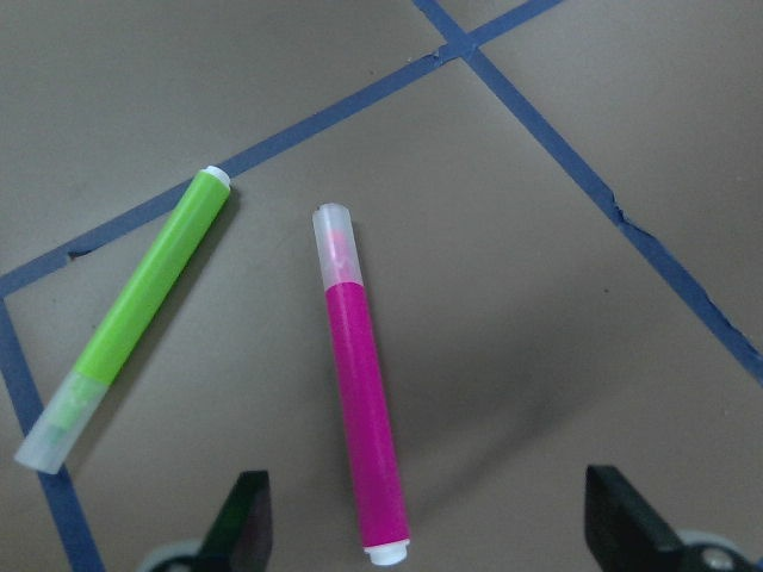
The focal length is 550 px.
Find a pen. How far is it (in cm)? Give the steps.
Pixel: (364, 441)
Edge pixels: (339, 388), (382, 380)
Span in pixels = sqrt((382 - 339)**2 + (388 - 380)**2) = 44 px
Physical span ~ 1.6 cm
Depth = focal length * physical span / span in pixels = 550 * 1.6 / 44 = 20.0 cm
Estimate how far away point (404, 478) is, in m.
0.199
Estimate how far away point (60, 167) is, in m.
0.255
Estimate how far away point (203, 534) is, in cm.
19.5
